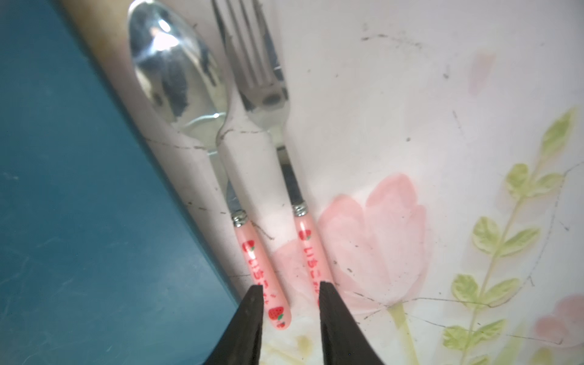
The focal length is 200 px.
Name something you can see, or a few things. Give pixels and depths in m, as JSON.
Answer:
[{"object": "pink strawberry spoon", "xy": [255, 258], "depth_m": 0.120}]

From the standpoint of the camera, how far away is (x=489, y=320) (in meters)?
0.169

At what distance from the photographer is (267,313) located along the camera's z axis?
0.136 meters

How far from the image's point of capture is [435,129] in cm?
11.7

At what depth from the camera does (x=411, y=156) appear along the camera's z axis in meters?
0.121

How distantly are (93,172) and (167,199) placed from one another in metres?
0.037

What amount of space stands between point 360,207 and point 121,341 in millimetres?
182

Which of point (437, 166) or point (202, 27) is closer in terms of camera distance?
point (202, 27)

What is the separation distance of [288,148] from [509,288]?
0.201 m

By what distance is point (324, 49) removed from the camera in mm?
101

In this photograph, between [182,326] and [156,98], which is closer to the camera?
[156,98]

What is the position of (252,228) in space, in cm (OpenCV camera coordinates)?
(-2.1, 2.7, 12.1)

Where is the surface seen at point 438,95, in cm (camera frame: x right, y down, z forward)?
(8.2, -4.3, 11.2)

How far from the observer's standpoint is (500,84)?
0.370ft

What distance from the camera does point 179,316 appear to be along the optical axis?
0.138m

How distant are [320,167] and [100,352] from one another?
19.0 centimetres

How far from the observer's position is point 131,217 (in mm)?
114

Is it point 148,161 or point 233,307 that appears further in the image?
point 233,307
